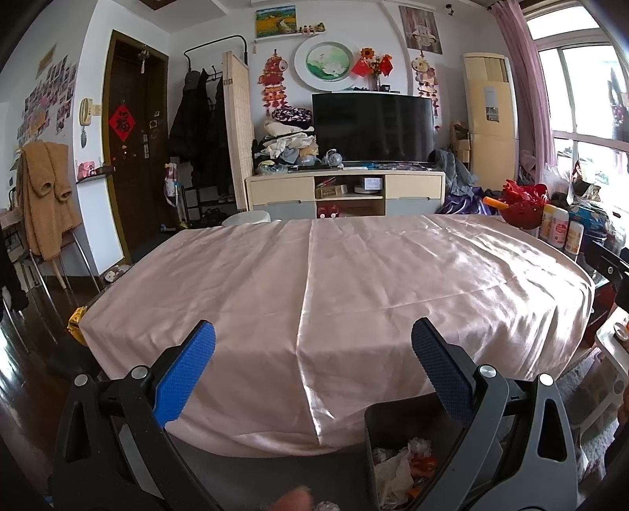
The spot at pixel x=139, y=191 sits 1812 mm from the camera.
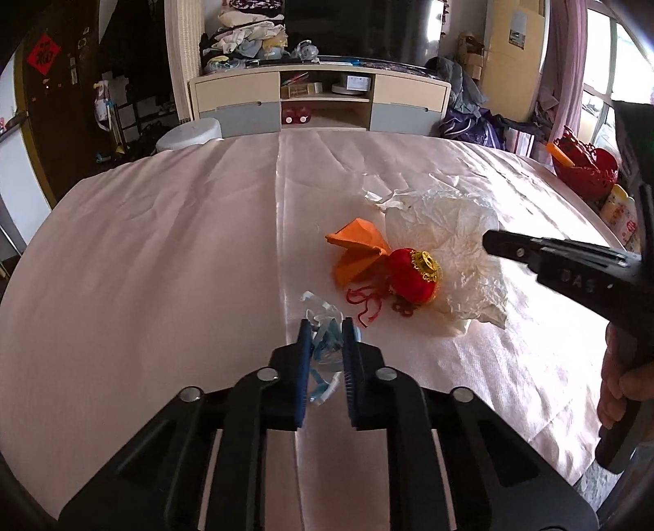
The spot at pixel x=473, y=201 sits 166 mm from the camera.
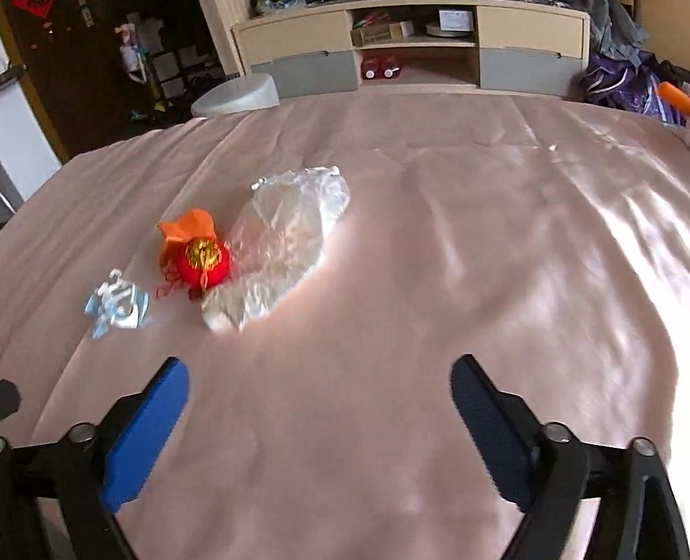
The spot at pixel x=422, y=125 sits 340 mm from the camera.
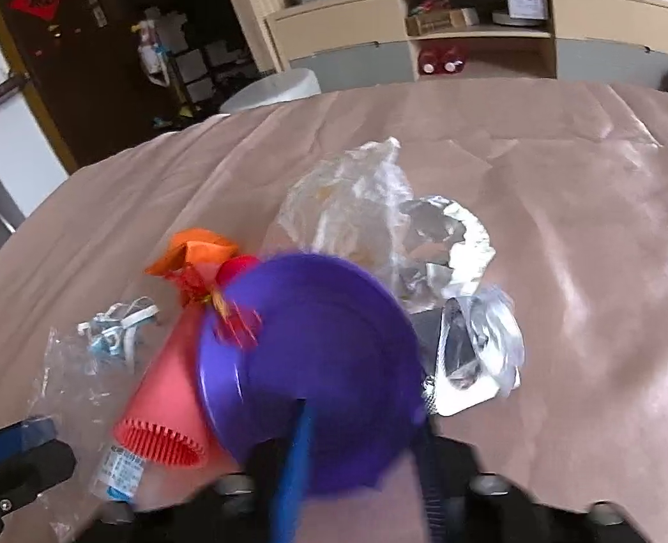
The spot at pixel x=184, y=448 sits 127 mm from the camera.
